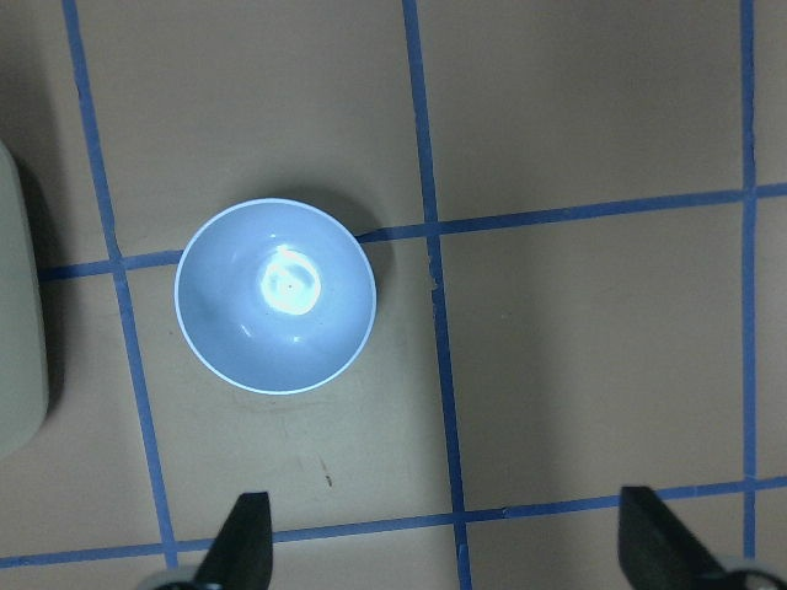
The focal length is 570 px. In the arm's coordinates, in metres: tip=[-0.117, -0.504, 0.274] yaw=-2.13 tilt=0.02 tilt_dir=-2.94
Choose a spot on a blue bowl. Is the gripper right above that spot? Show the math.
Blue bowl: pixel (277, 295)
Where the gripper would land: (410, 324)
Offset right in the picture ≈ -0.102 m
Offset up in the picture ≈ 0.025 m
Picture right, in the arm's axes = (cos(yaw), sin(yaw)) = (cos(-2.13), sin(-2.13)) = (-0.531, -0.848)
Picture up, in the arm's axes = (-sin(yaw), cos(yaw)) = (0.848, -0.531)
Move = offset right × picture right + offset up × picture up = -0.102 × (-0.531, -0.848) + 0.025 × (0.848, -0.531) = (0.075, 0.073) m
New position = tip + move = (-0.117, -0.504) + (0.075, 0.073) = (-0.042, -0.431) m
Distance to move = √(0.075² + 0.073²) = 0.105 m
Lined up (within 0.02 m)? 0.105 ≥ 0.02, so no
